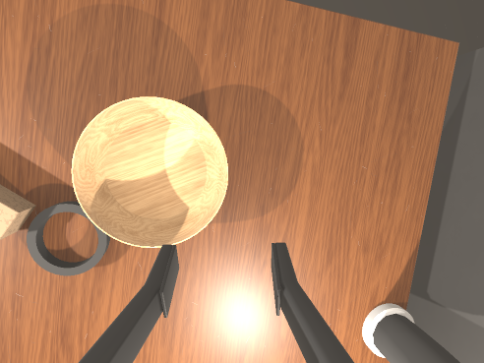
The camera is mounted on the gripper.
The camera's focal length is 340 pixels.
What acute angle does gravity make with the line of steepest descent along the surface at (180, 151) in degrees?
90

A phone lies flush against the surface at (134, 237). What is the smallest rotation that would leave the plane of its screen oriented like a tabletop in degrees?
81

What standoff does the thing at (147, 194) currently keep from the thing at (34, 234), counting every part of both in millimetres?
17

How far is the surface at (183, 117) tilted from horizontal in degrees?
71

